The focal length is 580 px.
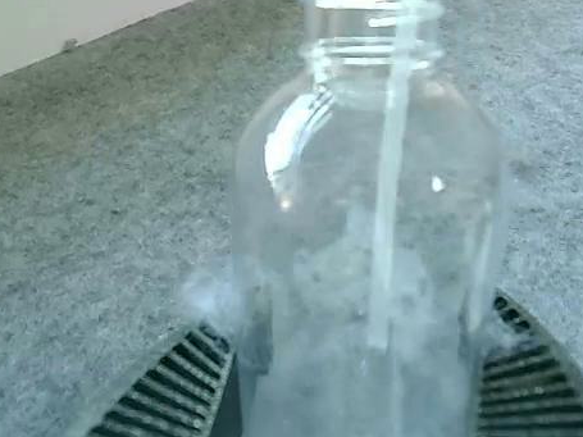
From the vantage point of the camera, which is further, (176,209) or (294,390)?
(176,209)

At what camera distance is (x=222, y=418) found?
10.3 centimetres

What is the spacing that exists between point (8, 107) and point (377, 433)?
376 mm

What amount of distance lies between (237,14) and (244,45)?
0.191 ft

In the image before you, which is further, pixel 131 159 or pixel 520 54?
pixel 520 54

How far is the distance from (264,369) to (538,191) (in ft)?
0.753

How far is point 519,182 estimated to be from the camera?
1.004 feet

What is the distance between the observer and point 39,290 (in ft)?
0.900

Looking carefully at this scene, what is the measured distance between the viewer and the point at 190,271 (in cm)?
27.6

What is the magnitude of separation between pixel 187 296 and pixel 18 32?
0.285 m

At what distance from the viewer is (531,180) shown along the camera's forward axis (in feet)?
1.006

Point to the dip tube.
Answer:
(397, 162)

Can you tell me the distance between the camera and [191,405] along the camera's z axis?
9.8cm

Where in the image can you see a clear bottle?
[365, 239]

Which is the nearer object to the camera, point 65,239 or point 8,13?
point 65,239

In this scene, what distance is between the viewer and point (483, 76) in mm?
388

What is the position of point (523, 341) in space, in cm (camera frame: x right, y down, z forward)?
(4.1, 2.2, 10.3)

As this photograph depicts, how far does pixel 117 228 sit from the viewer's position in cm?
30.2

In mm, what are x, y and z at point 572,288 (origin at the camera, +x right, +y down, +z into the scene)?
(123, 31, 253)
